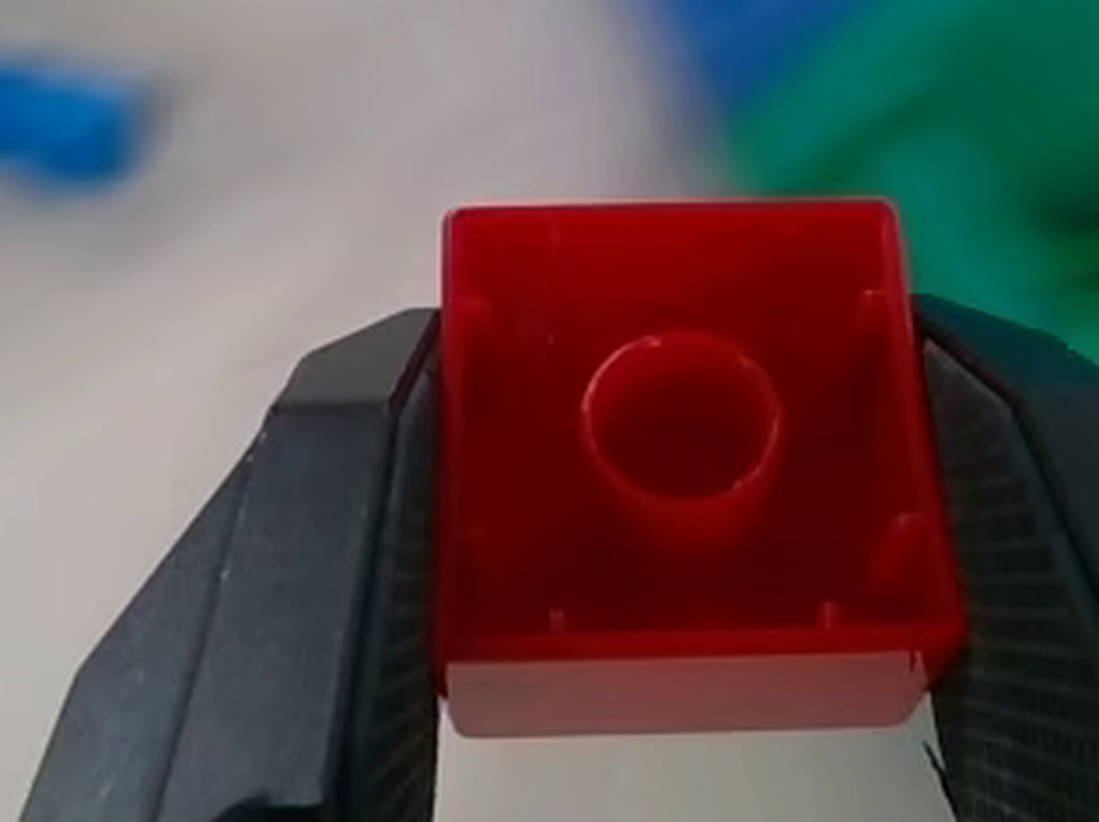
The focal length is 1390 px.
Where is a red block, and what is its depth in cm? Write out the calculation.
Location: (694, 536)
Edge pixels: (689, 208), (700, 729)
Size in the image = sqrt((700 - 689)^2 + (729 - 208)^2) = 521 px
Physical size: about 3.4 cm
Distance from the camera = focal length * physical size / size in the image = 1390 * 3.4 / 521 = 9.1 cm
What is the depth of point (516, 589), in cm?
8.4
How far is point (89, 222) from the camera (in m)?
0.220
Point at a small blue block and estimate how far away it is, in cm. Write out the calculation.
Location: (64, 124)
Edge pixels: (19, 168), (47, 56)
Size in the image = sqrt((47 - 19)^2 + (168 - 56)^2) = 115 px
Physical size: about 1.8 cm
Distance from the camera = focal length * physical size / size in the image = 1390 * 1.8 / 115 = 21.8 cm
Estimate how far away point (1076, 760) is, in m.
0.063
